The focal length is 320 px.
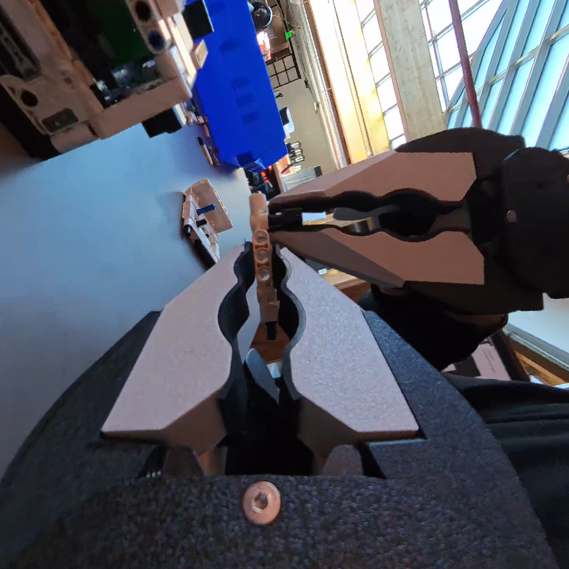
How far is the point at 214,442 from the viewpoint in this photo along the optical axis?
2.79 inches

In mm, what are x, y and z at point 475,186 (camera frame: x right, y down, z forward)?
(94, -49, 164)

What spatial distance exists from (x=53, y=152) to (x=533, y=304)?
221 millimetres

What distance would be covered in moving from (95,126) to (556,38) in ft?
23.07

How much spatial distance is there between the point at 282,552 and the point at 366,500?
0.01m

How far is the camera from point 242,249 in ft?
0.41

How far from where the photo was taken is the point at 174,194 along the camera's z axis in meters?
0.25

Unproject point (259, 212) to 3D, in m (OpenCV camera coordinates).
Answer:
(-0.012, -0.031, 0.138)

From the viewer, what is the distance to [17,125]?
10.7cm

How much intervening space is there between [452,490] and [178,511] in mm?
46

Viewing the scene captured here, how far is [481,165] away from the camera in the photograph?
16.0 centimetres

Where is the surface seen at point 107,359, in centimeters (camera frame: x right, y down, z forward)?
(-4.5, 1.9, 7.7)

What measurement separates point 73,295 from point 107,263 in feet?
0.09

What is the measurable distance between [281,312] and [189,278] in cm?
13.7

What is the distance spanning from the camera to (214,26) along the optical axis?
0.41 meters

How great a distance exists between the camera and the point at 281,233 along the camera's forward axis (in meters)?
0.14

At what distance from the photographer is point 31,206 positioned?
0.11 metres

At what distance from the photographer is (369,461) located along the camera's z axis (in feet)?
0.20
